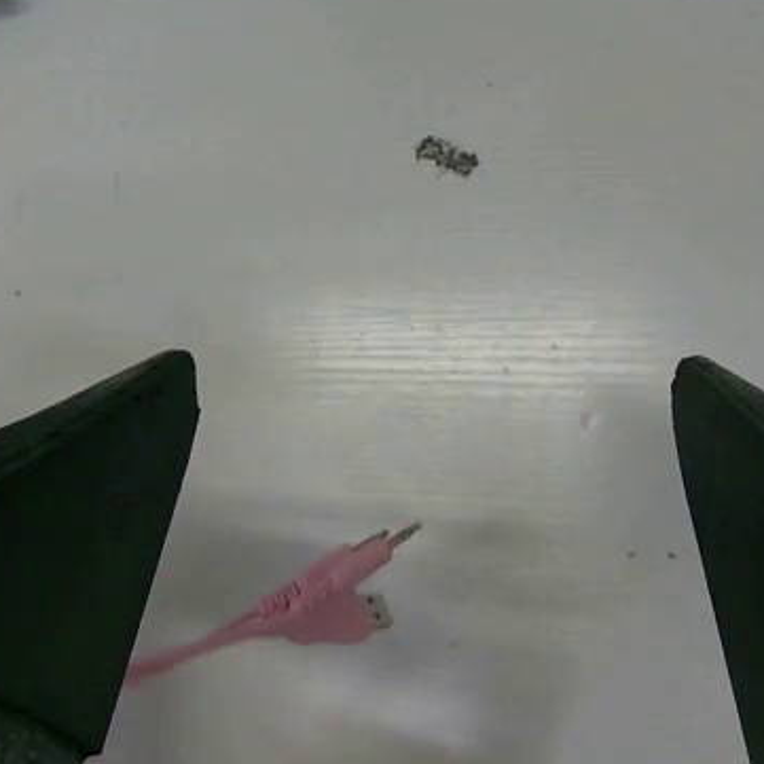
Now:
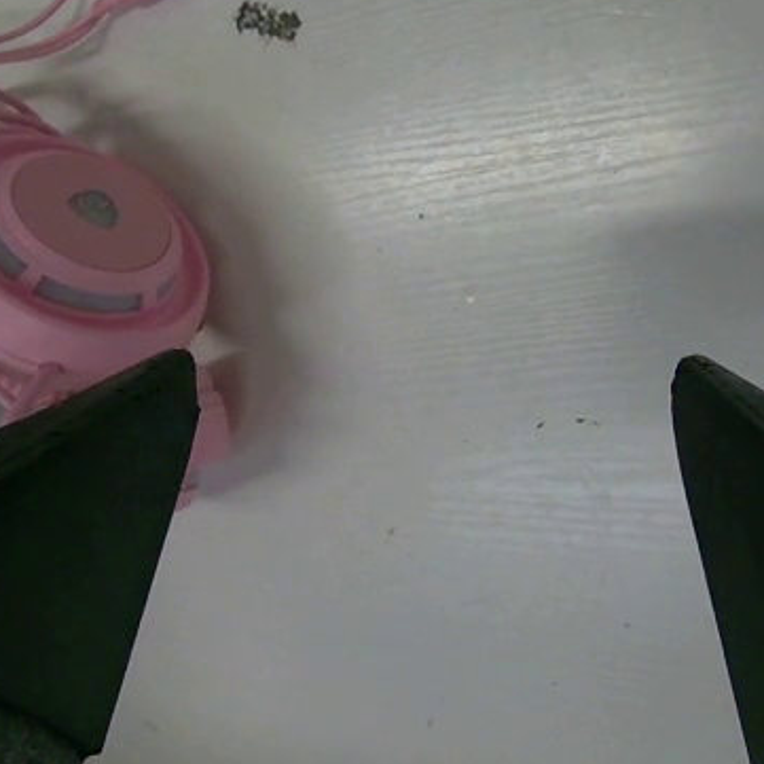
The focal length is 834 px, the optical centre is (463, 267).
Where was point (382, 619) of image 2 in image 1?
[421, 738]
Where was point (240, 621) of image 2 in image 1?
[256, 724]
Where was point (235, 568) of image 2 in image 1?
[269, 664]
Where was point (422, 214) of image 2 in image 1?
[556, 345]
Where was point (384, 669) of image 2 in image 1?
out of view
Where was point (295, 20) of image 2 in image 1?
[473, 160]
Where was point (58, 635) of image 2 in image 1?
on the gripper
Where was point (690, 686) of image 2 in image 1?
out of view
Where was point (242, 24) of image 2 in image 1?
[422, 153]
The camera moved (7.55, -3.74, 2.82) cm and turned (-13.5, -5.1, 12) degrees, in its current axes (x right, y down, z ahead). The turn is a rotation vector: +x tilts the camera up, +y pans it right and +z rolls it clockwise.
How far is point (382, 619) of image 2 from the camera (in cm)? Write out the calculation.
Match in image 1: (421, 738)
Lens distortion: small
Without the rotation = (421, 738) rotated by (13.5, 5.1, -12) degrees = (566, 499)
Parallax in x = 566 - 382 = 184 px
Pixels from centre = 566 - 463 = 103 px
Depth = (focal length * move right - pixels from centre * move ahead) / parallax = (834 * 7.55 - 103 * 2.82) / 184 = (6296.7 - 290.46) / 184 = 6006.24 / 184 = 32.6 cm
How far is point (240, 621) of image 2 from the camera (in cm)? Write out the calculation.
Match in image 1: (256, 724)
Lens distortion: small
Without the rotation = (256, 724) rotated by (13.5, 5.1, -12) degrees = (418, 512)
Parallax in x = 418 - 240 = 178 px
Pixels from centre = 418 - 463 = -45 px
Depth = (focal length * move right - pixels from centre * move ahead) / parallax = (834 * 7.55 - (-45) * 2.82) / 178 = (6296.7 - (-126.9)) / 178 = 6423.6 / 178 = 36.1 cm
